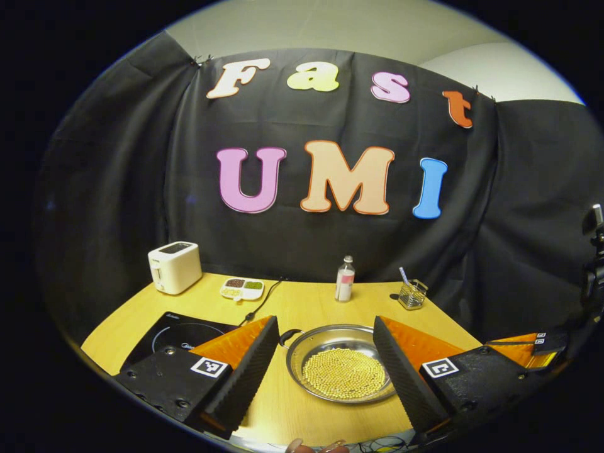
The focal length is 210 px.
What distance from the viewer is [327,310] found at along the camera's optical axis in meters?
0.599

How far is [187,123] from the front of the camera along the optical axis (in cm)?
75.1

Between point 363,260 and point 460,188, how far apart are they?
0.574 meters

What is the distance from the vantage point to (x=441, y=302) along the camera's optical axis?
811mm

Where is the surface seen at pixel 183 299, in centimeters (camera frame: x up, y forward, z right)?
(-28.4, 58.2, -43.1)

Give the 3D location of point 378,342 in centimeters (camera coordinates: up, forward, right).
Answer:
(-10.0, 12.0, 5.5)

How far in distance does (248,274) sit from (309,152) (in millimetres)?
649

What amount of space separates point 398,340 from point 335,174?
709 millimetres

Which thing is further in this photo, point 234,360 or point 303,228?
point 303,228

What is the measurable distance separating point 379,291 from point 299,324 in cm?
36.8

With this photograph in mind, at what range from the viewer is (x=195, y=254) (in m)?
0.732

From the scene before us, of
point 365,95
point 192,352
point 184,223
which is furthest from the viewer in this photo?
point 184,223

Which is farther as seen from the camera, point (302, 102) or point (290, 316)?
point (302, 102)

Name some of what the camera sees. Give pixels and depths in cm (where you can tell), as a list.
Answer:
- shallow steel pot (342,371): 31.5 cm
- stand (596,264)
- wooden table (302,301): 65.8 cm
- black induction cooktop (183,337): 33.9 cm
- small bottle (345,279): 64.3 cm
- glass cup (413,294)

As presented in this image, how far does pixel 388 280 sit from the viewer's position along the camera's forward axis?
81.1cm

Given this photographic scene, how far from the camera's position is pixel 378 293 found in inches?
27.40

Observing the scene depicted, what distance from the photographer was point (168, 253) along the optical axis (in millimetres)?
612

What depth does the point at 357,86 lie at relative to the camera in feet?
2.147
